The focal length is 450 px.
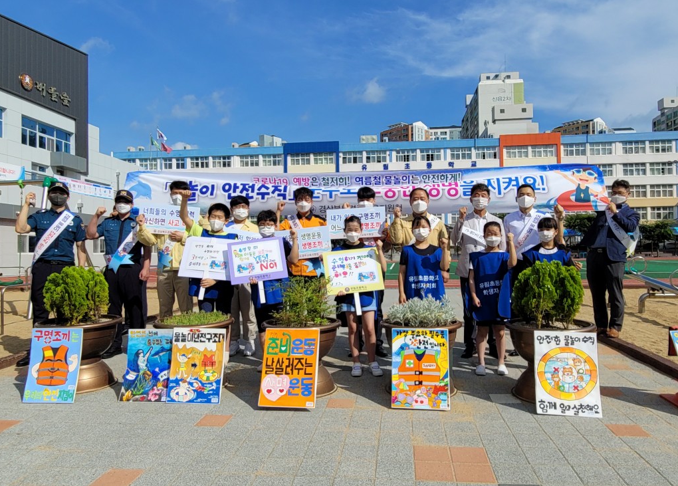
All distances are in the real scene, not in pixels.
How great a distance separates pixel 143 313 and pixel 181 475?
12.0 ft

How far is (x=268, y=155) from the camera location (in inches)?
2551

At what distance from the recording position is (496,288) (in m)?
4.87

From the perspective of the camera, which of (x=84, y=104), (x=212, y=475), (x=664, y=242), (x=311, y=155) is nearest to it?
(x=212, y=475)

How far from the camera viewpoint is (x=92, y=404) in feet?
13.6

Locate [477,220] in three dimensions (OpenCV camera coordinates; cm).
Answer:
(170, -28, 556)

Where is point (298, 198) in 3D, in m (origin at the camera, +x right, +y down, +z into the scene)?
(-0.47, -0.53, 5.35)

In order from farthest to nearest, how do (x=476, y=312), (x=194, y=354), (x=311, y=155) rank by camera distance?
(x=311, y=155) → (x=476, y=312) → (x=194, y=354)

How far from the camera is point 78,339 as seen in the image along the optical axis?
436 centimetres

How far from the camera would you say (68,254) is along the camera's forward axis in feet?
18.8

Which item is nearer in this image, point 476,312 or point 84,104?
point 476,312

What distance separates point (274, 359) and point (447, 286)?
516 inches

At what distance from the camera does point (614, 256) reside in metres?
5.94

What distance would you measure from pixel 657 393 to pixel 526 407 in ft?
4.53

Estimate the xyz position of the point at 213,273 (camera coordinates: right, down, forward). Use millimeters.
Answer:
(-1388, 337, 4994)

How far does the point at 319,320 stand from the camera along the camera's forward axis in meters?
4.43

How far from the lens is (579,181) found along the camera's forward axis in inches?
293

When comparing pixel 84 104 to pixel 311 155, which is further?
pixel 311 155

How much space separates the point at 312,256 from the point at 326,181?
3.12 meters

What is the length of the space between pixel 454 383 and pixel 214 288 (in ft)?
9.33

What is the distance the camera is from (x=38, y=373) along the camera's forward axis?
169 inches

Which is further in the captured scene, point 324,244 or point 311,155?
point 311,155

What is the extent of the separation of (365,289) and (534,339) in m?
1.65
